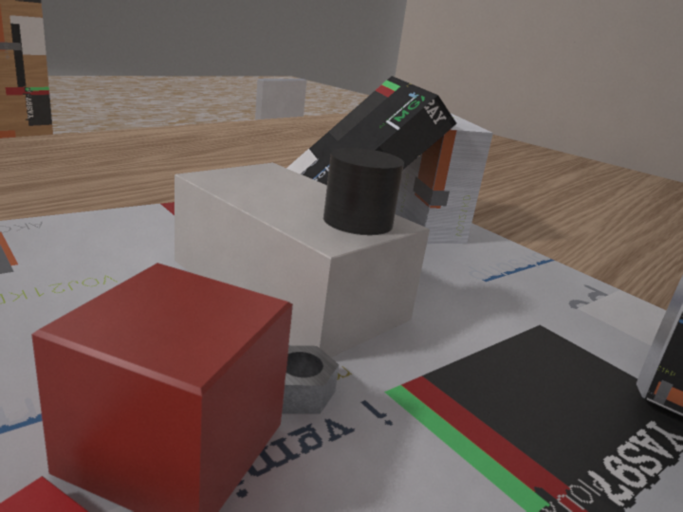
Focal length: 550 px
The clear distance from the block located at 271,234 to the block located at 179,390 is 4.2 centimetres.
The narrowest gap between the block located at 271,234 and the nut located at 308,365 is 0.7 centimetres.
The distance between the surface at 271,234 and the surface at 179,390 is 11.5 centimetres.
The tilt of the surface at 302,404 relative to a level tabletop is 90°.
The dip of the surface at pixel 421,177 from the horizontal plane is 90°.
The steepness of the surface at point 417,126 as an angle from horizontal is 90°.
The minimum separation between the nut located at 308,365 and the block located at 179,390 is 0.6 centimetres.
